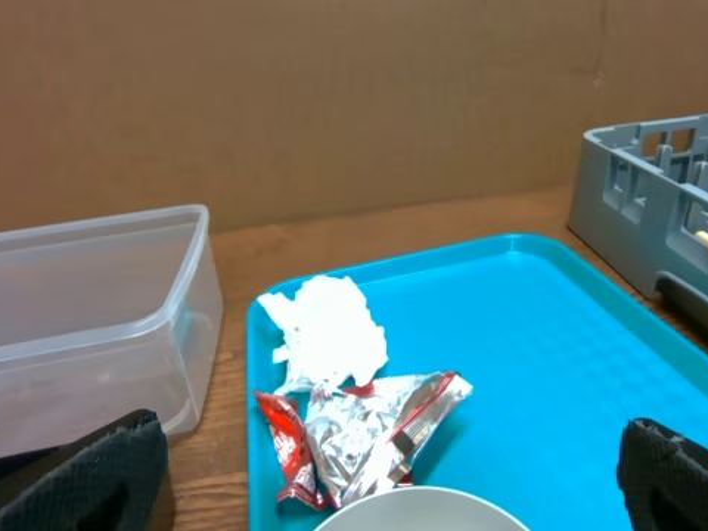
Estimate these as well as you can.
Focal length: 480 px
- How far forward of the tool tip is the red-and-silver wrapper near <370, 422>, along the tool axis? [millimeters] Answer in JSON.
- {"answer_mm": 139}
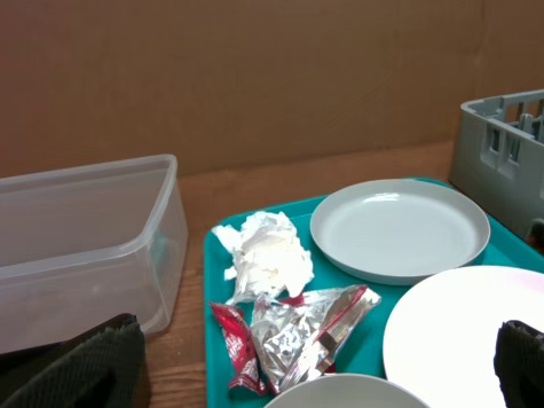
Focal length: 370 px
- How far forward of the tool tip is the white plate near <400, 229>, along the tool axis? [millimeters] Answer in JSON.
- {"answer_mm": 293}
